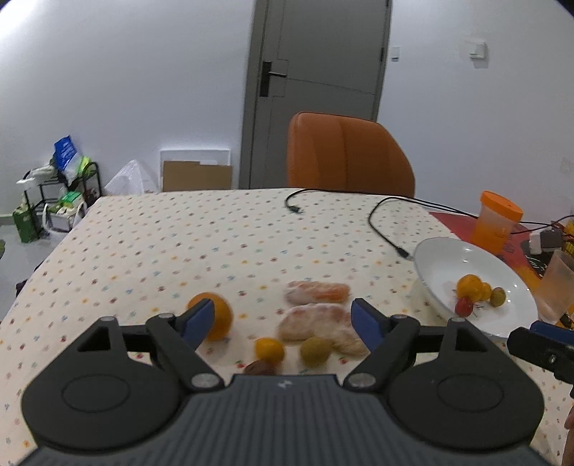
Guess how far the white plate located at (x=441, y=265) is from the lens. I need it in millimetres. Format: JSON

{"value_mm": 338}

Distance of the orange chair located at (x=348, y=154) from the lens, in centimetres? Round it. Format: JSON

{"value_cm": 73}

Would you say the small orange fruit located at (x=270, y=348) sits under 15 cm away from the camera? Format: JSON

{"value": false}

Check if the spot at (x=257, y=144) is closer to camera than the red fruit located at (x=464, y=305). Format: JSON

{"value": false}

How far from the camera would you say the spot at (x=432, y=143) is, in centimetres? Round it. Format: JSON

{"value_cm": 114}

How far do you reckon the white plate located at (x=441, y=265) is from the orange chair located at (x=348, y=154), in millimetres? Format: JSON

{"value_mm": 481}

